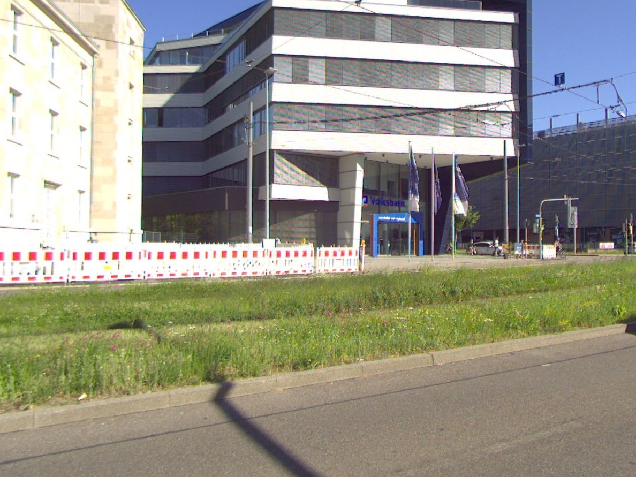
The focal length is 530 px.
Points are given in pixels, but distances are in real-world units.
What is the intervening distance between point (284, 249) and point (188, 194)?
97.9ft

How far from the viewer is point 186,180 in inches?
2314

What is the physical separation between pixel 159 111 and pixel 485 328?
6213 centimetres

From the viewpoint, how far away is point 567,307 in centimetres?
840

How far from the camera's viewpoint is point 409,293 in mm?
12223

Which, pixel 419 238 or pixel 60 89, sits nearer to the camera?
pixel 60 89

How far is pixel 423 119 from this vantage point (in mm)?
43151

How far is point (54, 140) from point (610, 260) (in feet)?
89.4

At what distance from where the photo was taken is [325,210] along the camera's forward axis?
1781 inches

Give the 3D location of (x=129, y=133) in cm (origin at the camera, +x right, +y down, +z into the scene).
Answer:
(-1229, -663, 3532)

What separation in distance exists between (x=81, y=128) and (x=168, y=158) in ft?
90.9

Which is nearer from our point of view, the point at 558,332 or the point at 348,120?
the point at 558,332

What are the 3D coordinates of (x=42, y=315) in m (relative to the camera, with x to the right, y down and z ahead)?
(-4.17, 1.12, 8.31)

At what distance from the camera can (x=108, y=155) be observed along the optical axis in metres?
32.3

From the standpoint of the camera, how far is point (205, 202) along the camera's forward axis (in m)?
45.9

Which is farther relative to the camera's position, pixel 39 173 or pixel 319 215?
pixel 319 215

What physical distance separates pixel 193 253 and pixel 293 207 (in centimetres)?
2664

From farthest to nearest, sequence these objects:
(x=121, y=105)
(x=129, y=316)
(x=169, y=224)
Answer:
(x=169, y=224), (x=121, y=105), (x=129, y=316)

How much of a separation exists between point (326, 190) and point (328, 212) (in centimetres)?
201

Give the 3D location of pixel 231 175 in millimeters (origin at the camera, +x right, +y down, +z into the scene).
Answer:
(-8147, -5692, 50309)

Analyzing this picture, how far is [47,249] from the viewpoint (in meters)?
16.2

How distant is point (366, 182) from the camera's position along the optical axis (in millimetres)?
47386

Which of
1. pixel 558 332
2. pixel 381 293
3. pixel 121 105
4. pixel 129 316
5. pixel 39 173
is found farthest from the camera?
pixel 121 105
